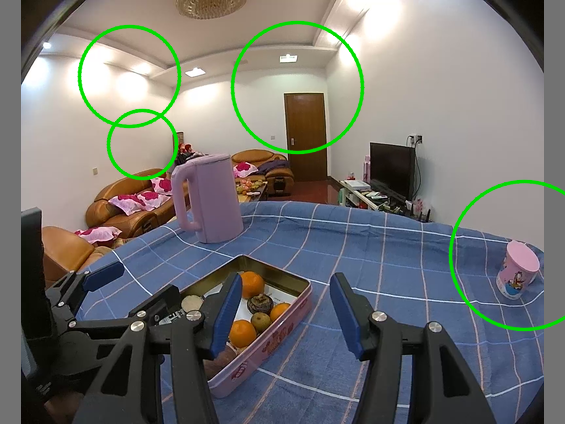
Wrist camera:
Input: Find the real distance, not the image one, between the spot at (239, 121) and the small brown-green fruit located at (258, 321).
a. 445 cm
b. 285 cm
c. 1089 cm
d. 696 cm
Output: a
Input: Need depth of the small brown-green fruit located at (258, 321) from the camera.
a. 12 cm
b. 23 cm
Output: b
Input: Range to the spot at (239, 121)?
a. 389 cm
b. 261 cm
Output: a
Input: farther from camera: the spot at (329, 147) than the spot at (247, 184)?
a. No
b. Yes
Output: b
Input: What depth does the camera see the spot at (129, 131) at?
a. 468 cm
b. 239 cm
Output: b
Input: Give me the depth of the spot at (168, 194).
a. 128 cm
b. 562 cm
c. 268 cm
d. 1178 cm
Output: c
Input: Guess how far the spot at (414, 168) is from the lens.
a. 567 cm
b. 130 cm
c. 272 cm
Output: b
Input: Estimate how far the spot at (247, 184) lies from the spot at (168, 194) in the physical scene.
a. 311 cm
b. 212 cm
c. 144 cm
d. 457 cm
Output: c
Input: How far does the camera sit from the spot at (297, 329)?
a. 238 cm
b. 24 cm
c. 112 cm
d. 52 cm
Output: b
